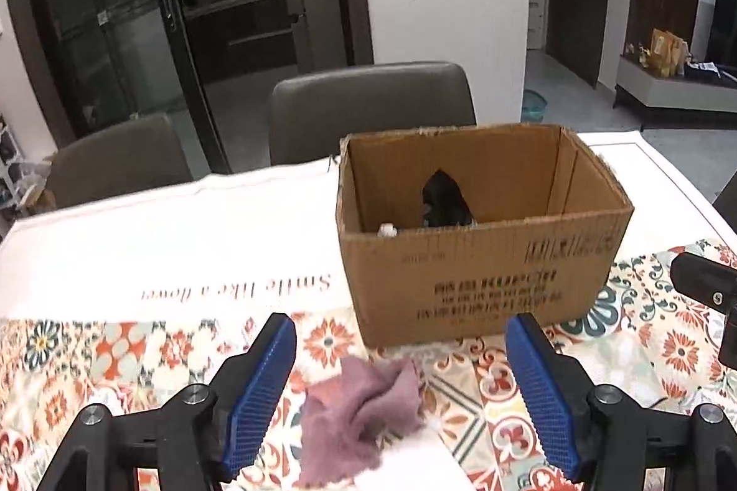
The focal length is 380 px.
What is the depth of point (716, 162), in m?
1.81
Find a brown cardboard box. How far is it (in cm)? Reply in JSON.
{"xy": [472, 287], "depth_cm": 30.0}
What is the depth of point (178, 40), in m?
1.20
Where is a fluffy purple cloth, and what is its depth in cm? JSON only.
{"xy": [344, 414], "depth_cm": 26.1}
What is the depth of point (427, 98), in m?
0.66
